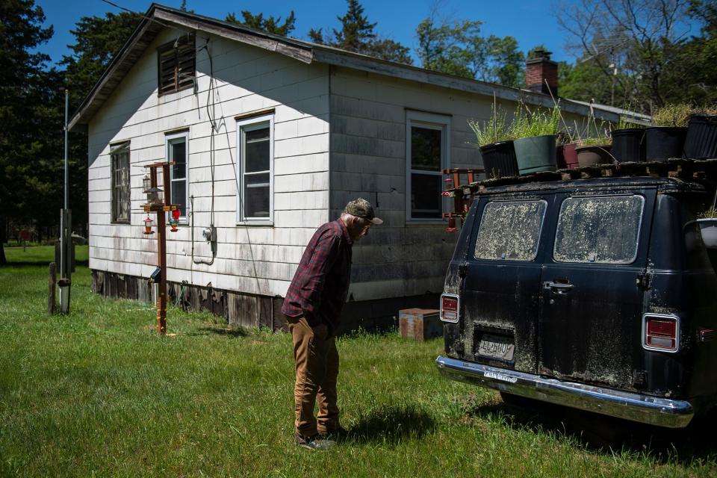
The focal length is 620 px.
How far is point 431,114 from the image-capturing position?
10.4 m

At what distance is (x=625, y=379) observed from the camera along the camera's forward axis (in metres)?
4.16

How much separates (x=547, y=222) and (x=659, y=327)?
115cm

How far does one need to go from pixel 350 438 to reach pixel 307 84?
589cm

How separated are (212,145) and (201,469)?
25.1 feet

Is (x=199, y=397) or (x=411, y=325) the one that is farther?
(x=411, y=325)

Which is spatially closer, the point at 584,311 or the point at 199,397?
the point at 584,311

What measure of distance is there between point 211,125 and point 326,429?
7.65 metres

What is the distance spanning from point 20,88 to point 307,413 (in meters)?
27.4

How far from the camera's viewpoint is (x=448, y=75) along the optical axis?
1041 centimetres

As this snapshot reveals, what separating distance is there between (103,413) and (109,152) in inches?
416

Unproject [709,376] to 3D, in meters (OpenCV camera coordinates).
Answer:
(2.30, 0.90, 4.09)

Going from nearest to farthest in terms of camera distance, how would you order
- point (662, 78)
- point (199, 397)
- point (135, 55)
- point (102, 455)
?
point (102, 455), point (199, 397), point (135, 55), point (662, 78)

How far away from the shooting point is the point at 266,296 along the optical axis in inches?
394

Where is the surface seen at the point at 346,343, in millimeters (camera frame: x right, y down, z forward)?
(-172, 1467, 8719)

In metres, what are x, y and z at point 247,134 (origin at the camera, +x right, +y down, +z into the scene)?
(-1.89, -1.78, 10.65)

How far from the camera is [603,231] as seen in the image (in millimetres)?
4457

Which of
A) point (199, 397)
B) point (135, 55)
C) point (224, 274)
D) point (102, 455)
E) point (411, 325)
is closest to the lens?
point (102, 455)

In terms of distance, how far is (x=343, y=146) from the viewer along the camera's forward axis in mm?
9109

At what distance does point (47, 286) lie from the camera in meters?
16.6

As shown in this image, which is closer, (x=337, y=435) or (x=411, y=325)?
(x=337, y=435)

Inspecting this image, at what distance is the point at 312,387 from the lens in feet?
15.6

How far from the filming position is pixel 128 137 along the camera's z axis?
46.3 feet
